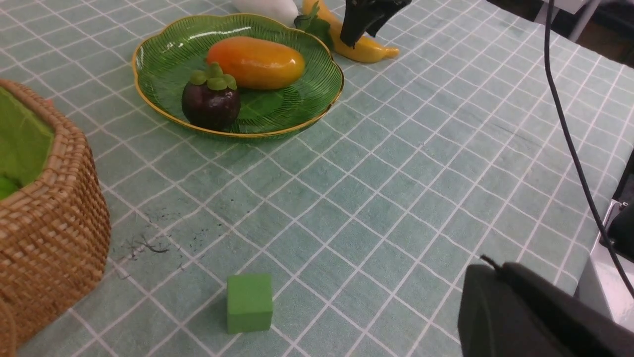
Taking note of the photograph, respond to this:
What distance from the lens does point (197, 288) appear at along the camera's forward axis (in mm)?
383

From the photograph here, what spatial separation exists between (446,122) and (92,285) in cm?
44.1

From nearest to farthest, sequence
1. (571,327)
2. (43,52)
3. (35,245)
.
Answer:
(571,327) → (35,245) → (43,52)

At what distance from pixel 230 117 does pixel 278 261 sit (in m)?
0.170

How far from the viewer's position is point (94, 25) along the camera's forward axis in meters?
0.615

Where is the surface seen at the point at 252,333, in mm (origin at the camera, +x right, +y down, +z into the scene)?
(-55, 122, 364)

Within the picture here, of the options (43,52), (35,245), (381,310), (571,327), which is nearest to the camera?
(571,327)

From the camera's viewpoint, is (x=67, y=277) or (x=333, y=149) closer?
(x=67, y=277)

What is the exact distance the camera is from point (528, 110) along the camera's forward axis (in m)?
0.626

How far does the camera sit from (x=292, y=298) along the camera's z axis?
39.0cm

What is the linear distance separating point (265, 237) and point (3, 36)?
44.9 centimetres

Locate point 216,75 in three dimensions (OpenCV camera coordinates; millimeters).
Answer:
(-109, -114, 472)

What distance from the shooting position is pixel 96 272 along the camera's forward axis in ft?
1.188

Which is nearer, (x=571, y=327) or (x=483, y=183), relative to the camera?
(x=571, y=327)

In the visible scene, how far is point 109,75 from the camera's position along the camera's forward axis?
0.548 m

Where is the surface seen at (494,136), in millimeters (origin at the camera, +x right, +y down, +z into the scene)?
(223, -62, 578)

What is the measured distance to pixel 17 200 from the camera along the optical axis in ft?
0.887

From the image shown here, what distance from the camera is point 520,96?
2.123 ft

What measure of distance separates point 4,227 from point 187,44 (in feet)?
1.232

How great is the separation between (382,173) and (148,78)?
293mm

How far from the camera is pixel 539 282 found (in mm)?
102

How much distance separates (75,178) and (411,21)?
2.048 feet

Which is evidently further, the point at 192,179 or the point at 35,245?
the point at 192,179
